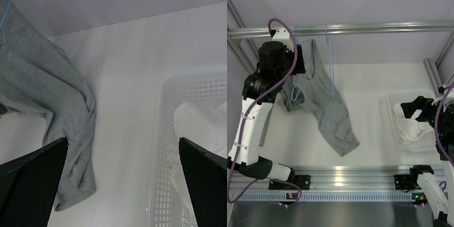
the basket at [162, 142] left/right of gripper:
right
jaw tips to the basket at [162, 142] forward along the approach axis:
0.107 m
